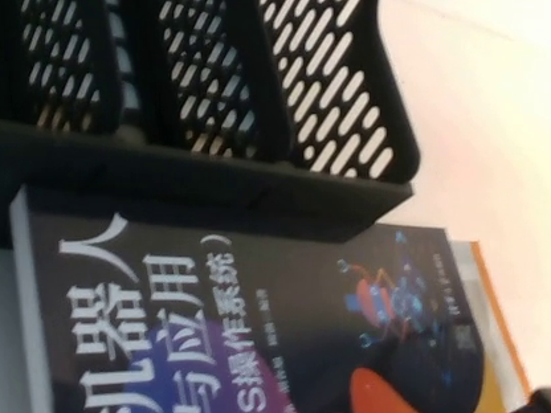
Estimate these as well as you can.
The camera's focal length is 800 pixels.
**Question:** how far away is the surface at <404, 36> from the camera in this shot
A) 0.24 m
B) 0.67 m
C) 0.40 m
**Answer:** B)

**Question:** whether the surface at <315, 150> is farther from the viewer than the surface at <518, 220>
A) No
B) Yes
**Answer:** A)

**Question:** the surface at <109, 301> vs the surface at <288, 258>, which is further away
A) the surface at <288, 258>
B) the surface at <109, 301>
**Answer:** A)

**Question:** What is the distance between the camera and the surface at <182, 196>?
A) 0.34 m
B) 0.53 m
**Answer:** A)

**Question:** Distance from the surface at <518, 220> to the surface at <315, 150>?
A) 0.27 m
B) 0.14 m
**Answer:** A)

**Question:** distance from camera to the surface at <542, 94>?
A) 1.62 m
B) 0.78 m
C) 3.36 m
**Answer:** B)

